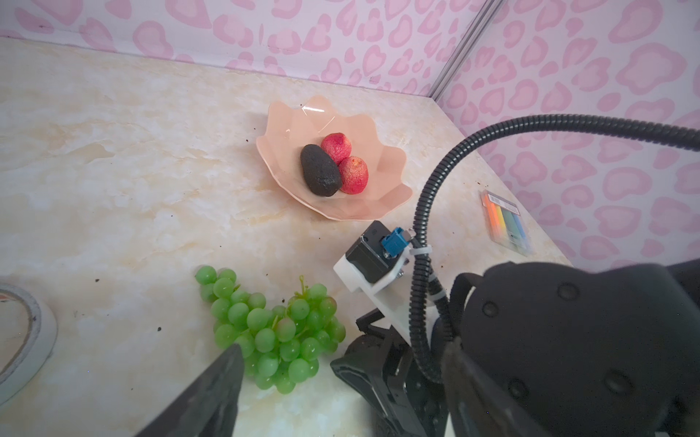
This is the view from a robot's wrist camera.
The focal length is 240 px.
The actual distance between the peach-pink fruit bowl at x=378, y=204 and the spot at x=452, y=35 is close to 0.633 metres.
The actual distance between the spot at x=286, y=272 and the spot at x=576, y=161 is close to 0.726 metres.
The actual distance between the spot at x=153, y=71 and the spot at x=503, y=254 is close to 0.718 metres.
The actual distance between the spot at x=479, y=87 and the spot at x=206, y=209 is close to 0.825 metres.
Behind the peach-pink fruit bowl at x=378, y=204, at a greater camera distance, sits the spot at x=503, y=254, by 0.106 metres.
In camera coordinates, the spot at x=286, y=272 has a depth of 0.311 metres.
